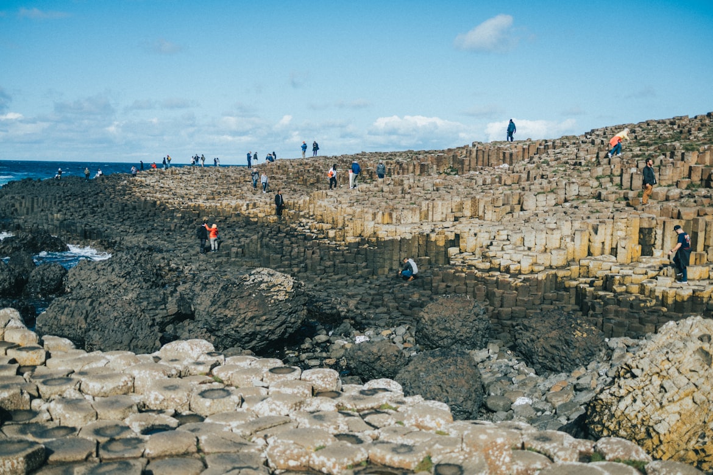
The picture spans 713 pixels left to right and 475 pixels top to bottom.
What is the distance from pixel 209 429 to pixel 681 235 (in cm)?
1249

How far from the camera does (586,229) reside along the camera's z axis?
54.2 feet

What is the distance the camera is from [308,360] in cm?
1370

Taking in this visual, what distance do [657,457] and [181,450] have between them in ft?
21.3

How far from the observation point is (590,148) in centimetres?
2614

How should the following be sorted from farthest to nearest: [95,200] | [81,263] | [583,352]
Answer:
[95,200] → [81,263] → [583,352]

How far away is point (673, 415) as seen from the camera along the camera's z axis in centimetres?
795

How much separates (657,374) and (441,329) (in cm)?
561

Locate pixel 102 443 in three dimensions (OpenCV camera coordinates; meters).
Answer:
(-3.19, 2.58, 7.15)

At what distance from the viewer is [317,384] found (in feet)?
30.0

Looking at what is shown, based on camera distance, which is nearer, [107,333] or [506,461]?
[506,461]

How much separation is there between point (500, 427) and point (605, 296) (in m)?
7.88

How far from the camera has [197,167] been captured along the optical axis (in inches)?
2024

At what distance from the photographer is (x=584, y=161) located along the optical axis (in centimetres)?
2420

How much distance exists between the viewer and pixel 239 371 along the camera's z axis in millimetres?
9609

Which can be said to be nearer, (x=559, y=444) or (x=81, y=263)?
(x=559, y=444)

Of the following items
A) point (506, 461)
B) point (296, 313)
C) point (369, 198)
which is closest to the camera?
point (506, 461)

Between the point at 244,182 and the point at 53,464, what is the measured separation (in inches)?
1327

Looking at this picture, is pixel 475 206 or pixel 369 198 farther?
pixel 369 198

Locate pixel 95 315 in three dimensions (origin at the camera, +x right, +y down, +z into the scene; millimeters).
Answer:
(-6235, 1855, 13625)

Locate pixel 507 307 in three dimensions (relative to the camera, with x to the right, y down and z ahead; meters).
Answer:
(3.99, 1.84, 15.03)

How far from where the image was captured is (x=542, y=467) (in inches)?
257

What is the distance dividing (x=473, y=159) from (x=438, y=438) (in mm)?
26806
